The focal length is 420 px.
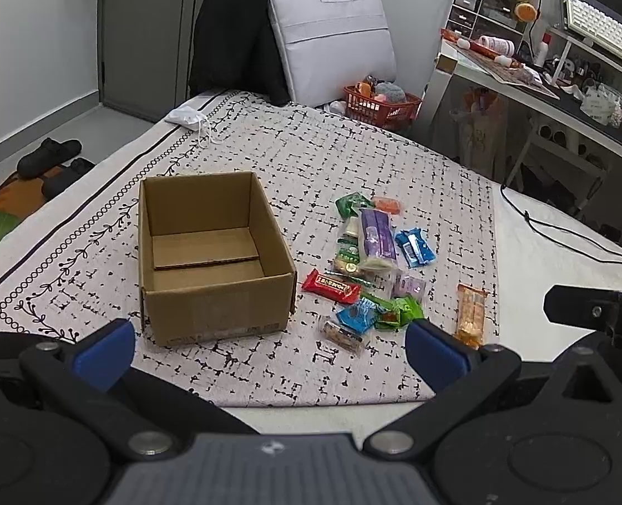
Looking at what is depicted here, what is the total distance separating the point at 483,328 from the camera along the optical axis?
0.525m

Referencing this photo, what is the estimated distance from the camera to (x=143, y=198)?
473mm

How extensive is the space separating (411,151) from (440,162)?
0.066 m

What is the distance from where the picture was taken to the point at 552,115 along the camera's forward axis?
0.730 meters

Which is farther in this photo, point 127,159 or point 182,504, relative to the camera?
point 127,159

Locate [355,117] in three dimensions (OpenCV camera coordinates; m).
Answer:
(0.107, -0.313, 0.924)

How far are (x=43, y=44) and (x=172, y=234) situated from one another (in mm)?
1309

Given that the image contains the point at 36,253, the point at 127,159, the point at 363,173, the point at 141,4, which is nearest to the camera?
the point at 36,253

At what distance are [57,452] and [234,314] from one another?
1.216ft

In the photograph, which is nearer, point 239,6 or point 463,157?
point 239,6

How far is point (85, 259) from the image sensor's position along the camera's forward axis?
1.621 ft

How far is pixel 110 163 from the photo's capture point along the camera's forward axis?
639 millimetres

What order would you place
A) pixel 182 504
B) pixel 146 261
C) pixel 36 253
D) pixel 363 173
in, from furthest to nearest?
pixel 363 173, pixel 36 253, pixel 146 261, pixel 182 504

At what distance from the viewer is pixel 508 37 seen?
0.912m

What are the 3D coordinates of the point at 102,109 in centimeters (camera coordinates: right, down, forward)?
(-95.8, -65.9, 165.6)

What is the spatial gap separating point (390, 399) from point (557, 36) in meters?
1.085

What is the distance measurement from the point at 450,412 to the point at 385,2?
129.0 centimetres

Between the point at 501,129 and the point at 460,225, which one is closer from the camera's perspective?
the point at 460,225

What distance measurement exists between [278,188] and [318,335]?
11.50 inches

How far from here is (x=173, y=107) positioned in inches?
61.82

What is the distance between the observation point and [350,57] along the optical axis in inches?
36.63

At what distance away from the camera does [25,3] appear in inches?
39.99

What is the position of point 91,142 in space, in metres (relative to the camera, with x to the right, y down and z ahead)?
(-0.880, -0.439, 1.453)
